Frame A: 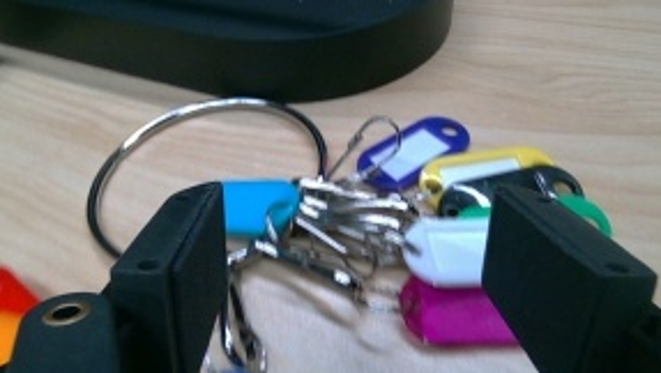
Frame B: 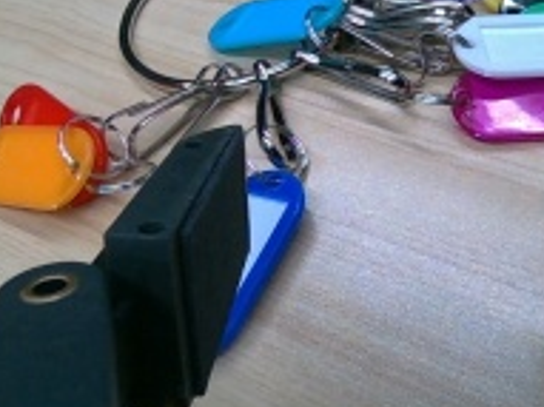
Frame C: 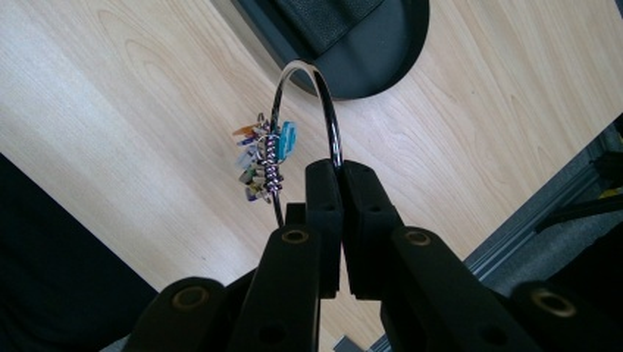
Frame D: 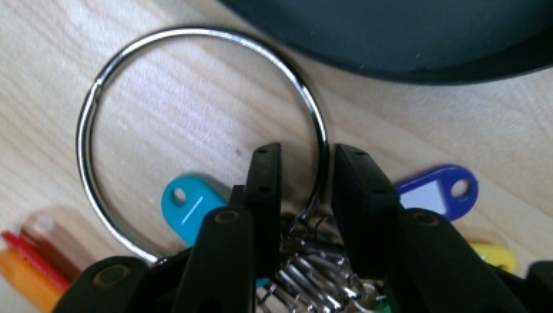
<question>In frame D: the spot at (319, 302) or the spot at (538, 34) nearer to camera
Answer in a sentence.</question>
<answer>Between the spot at (319, 302) and the spot at (538, 34), the lens is nearest to the spot at (538, 34).</answer>
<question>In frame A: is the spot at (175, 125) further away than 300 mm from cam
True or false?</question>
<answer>false</answer>
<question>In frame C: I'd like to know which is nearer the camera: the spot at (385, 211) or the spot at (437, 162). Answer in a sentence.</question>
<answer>Depth-wise, of the spot at (385, 211) and the spot at (437, 162), the nearer is the spot at (385, 211).</answer>
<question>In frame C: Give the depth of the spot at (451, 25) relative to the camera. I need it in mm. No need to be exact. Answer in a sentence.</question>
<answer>The spot at (451, 25) sits 334 mm from the camera.</answer>
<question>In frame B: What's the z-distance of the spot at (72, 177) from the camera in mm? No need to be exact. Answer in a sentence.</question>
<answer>Seen from the camera, the spot at (72, 177) lies at a depth of 154 mm.</answer>
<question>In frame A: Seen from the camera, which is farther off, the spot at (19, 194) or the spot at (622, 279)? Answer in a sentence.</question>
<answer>Measured from the camera, the farther of the spot at (19, 194) and the spot at (622, 279) is the spot at (19, 194).</answer>
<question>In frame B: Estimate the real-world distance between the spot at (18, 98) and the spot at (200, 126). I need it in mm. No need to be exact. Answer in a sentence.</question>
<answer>A string stretched from the spot at (18, 98) to the spot at (200, 126) would measure 51 mm.</answer>
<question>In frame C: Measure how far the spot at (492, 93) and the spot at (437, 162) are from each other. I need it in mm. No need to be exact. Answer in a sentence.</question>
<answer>The spot at (492, 93) and the spot at (437, 162) are 102 mm apart.</answer>
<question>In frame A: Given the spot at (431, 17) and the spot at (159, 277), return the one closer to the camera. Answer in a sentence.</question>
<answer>Comparing the spot at (431, 17) with the spot at (159, 277), the nearer to the camera is the spot at (159, 277).</answer>
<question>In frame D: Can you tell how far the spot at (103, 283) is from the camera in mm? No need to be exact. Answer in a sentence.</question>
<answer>The image puts the spot at (103, 283) at a depth of 56 mm.</answer>
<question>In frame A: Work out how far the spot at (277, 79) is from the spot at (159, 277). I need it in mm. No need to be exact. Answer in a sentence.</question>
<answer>distance from the spot at (277, 79) to the spot at (159, 277) is roughly 145 mm</answer>
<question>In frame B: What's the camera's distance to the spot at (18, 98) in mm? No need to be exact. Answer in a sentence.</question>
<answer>Looking through the camera, the spot at (18, 98) is about 179 mm away.</answer>
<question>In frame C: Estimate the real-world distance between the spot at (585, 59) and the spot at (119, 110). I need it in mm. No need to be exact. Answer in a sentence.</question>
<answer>distance from the spot at (585, 59) to the spot at (119, 110) is roughly 514 mm</answer>
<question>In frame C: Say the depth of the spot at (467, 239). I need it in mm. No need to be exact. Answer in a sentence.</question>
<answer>The camera is separated from the spot at (467, 239) by 382 mm.</answer>
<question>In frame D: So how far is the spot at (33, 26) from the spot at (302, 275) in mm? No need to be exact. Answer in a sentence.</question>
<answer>The direct distance between the spot at (33, 26) and the spot at (302, 275) works out to 119 mm.</answer>
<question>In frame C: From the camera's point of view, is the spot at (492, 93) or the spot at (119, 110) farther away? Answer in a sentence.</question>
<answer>Measured from the camera, the farther of the spot at (119, 110) and the spot at (492, 93) is the spot at (492, 93).</answer>
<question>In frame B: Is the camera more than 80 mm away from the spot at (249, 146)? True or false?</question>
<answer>true</answer>
